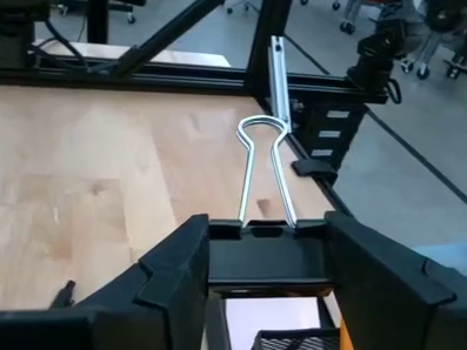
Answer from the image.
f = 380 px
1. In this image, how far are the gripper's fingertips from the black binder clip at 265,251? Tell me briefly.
The gap is 1.1 centimeters.
